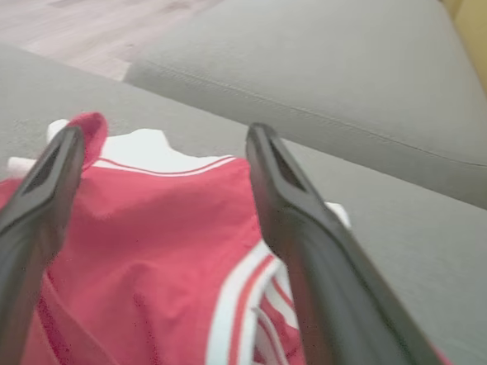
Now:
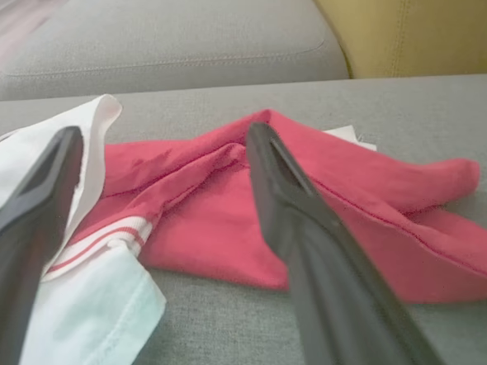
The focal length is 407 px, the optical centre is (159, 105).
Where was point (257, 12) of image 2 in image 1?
[429, 97]
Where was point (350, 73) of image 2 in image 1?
out of view
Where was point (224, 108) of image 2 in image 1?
[395, 209]
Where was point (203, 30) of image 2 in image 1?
[365, 94]
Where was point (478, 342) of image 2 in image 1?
out of view
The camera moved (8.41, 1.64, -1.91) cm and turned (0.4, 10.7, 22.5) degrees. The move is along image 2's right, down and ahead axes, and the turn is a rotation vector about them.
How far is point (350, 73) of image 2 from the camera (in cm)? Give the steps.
Match in image 1: out of view, so can't triangulate
Depth ≈ 61.0 cm
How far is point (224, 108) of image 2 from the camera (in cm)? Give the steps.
Match in image 1: (395, 209)
Lens distortion: small
Corrected for the turn = (395, 209) rotated by (-0.4, -10.7, -22.5) degrees = (324, 127)
Parallax in x = 324 − 224 = 100 px
Pixels from centre = 324 − 159 = 165 px
Depth = (focal length × move right − pixels from centre × move ahead) ÷ parallax = (407 × 8.41 − 165 × (-1.91)) ÷ 100 = (3422.87 − (-315.15)) ÷ 100 = 3738.02 ÷ 100 = 37.4 cm
